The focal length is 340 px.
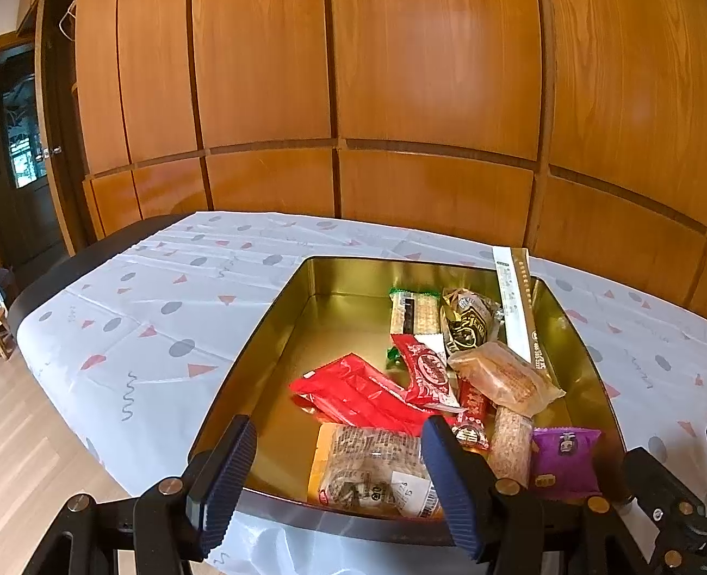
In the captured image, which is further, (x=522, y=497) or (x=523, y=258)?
(x=523, y=258)

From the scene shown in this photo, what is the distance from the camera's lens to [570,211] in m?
0.489

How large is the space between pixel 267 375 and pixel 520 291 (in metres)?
0.263

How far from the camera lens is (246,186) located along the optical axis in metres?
0.751

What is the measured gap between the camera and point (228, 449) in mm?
81

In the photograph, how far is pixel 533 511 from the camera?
56mm

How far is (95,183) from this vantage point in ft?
3.343

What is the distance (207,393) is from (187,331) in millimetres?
114

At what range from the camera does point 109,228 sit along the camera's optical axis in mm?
1105

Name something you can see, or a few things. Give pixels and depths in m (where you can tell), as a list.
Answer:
- gold tin tray (264, 331): 0.275 m
- brown bar packet (373, 467): 0.169 m
- long white-gold stick pack (517, 298): 0.313 m
- clear-wrapped cake (502, 375)
- doorway (19, 157)
- purple packet (566, 462): 0.163 m

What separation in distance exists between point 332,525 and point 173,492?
0.124m

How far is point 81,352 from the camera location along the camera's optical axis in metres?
0.315

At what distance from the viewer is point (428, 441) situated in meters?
0.100

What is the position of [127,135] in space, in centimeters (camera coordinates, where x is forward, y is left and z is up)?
(82.8, 71.6, 52.5)

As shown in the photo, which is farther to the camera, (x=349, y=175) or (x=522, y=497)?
(x=349, y=175)

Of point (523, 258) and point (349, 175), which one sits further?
point (349, 175)

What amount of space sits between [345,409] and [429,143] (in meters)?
0.494

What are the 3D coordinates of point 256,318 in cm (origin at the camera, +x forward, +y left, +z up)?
(37.1, 11.0, -3.4)
